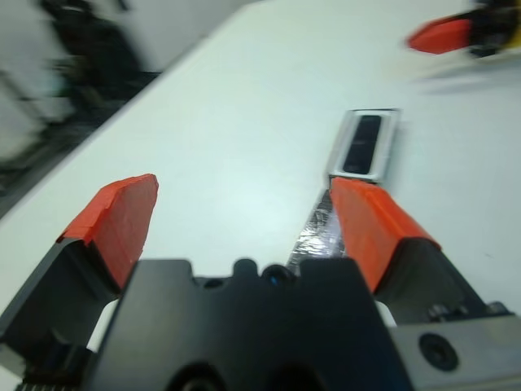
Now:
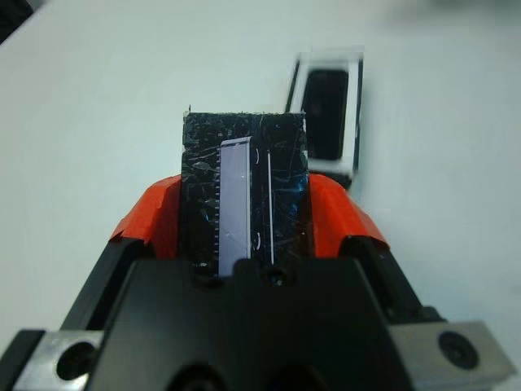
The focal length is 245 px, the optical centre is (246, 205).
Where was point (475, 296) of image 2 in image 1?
[459, 266]
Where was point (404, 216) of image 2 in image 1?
[415, 214]
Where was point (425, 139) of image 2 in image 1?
[439, 166]
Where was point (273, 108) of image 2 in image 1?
[330, 143]
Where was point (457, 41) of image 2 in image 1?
[479, 97]
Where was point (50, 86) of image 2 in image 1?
[185, 126]
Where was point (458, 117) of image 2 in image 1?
[468, 152]
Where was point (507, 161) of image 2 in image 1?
[502, 183]
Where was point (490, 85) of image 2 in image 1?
[500, 130]
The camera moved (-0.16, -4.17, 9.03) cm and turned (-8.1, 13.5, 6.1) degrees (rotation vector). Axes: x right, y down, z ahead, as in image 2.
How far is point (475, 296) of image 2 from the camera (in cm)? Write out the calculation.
Same point in image 1: (459, 266)
Lens distortion: small
Without the rotation = (459, 266) rotated by (8.1, -13.5, -6.1) degrees = (374, 208)
Disparity in x = 374 - 475 = -101 px
Pixels from centre = 374 - 246 = 128 px
Depth = (focal length × move right - pixels from centre × move ahead) / disparity = (245 × (-0.16) - 128 × 9.03) / (-101) = (-39.2 - 1155.84) / (-101) = -1195.04 / (-101) = 11.8 cm
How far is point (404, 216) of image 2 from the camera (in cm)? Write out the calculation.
Same point in image 1: (415, 214)
Lens distortion: small
Without the rotation = (415, 214) rotated by (8.1, -13.5, -6.1) degrees = (340, 167)
Disparity in x = 340 - 404 = -64 px
Pixels from centre = 340 - 246 = 94 px
Depth = (focal length × move right - pixels from centre × move ahead) / disparity = (245 × (-0.16) - 94 × 9.03) / (-64) = (-39.2 - 848.82) / (-64) = -888.02 / (-64) = 13.9 cm
